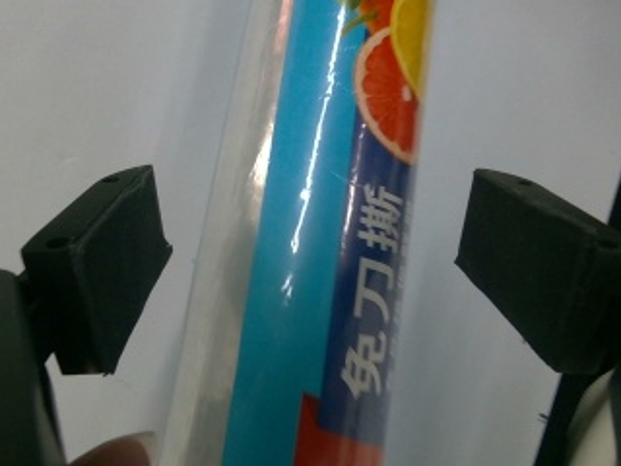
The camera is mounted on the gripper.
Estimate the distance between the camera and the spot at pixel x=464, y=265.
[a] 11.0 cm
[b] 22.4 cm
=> a
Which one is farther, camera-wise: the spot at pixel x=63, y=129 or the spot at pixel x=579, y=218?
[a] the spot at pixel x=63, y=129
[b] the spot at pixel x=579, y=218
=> a
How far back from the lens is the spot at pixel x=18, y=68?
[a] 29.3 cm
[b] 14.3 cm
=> b
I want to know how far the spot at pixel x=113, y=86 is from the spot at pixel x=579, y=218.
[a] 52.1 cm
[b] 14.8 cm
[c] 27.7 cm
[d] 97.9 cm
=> b
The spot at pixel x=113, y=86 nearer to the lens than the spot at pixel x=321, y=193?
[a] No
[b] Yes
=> a
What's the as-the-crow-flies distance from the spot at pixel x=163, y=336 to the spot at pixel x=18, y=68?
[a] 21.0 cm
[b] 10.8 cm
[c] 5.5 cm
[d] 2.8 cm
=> b
